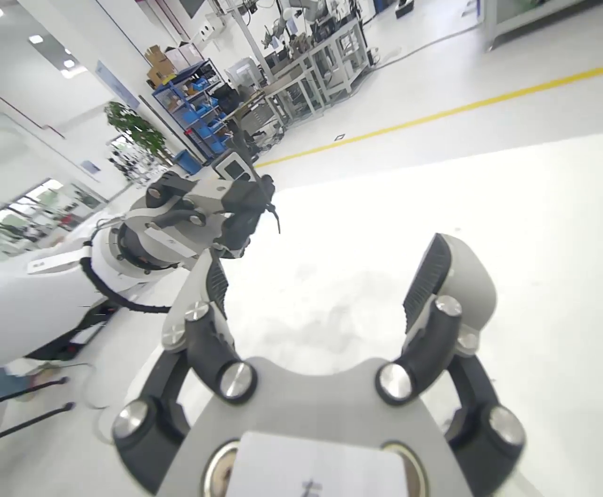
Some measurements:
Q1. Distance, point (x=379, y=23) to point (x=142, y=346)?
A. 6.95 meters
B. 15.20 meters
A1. A

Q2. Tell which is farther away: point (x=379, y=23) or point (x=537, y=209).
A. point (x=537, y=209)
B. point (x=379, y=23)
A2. B

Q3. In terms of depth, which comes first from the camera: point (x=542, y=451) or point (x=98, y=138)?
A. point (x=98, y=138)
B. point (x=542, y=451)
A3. B

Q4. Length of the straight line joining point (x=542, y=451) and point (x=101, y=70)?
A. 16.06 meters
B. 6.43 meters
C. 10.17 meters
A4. B

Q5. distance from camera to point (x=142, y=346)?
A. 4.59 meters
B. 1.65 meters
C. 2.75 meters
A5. B

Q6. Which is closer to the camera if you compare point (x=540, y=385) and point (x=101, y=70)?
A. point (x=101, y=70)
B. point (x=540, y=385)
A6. B

